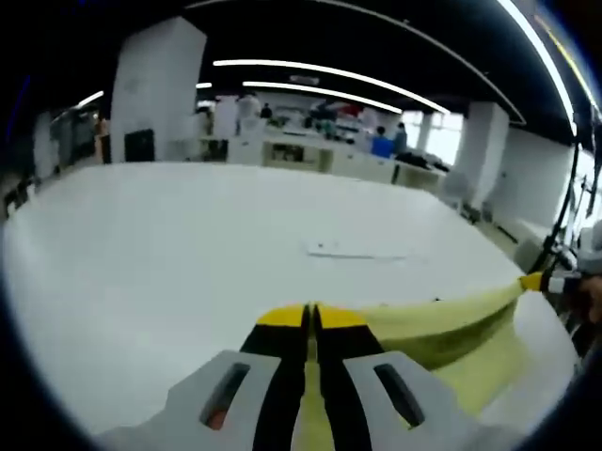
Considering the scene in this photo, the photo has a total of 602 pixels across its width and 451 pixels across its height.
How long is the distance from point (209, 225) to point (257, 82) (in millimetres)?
5977

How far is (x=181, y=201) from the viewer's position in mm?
463

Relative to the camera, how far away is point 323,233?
42.9 centimetres

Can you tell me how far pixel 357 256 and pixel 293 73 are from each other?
6.058m

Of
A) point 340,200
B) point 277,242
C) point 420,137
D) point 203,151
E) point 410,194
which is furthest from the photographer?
point 420,137

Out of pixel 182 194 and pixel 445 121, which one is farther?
pixel 445 121

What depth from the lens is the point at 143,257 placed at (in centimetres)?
25.6

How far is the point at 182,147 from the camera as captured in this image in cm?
219.8

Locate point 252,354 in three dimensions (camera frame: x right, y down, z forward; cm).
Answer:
(-2.2, 5.2, 6.3)

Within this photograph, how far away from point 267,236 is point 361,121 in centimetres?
611.2

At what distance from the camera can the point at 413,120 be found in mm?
4958

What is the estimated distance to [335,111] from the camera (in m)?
5.378

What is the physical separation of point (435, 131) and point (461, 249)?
5.553 m

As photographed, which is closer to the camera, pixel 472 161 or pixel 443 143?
pixel 472 161

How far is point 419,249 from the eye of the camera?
1.387ft

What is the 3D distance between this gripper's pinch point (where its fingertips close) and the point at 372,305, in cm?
18.2

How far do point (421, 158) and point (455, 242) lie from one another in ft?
7.657

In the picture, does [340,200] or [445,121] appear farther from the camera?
[445,121]

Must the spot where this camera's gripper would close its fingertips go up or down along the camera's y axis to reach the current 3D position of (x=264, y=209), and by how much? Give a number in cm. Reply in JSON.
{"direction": "up", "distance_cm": 7.7}

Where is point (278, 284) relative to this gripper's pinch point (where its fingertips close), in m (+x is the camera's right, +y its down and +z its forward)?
(-0.041, 0.042, 0.155)

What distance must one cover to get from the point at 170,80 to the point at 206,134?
1132mm

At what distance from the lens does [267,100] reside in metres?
5.119

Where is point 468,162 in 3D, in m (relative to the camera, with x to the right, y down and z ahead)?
(3.429, -1.258, 3.130)

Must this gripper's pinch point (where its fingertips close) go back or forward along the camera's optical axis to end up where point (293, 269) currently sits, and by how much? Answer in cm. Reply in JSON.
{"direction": "forward", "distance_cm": 19.0}

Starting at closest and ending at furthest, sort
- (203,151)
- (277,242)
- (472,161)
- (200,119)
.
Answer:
(277,242) → (200,119) → (203,151) → (472,161)

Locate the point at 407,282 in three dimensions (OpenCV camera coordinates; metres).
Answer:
(0.176, 0.110, 0.314)

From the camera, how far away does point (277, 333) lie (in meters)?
0.082
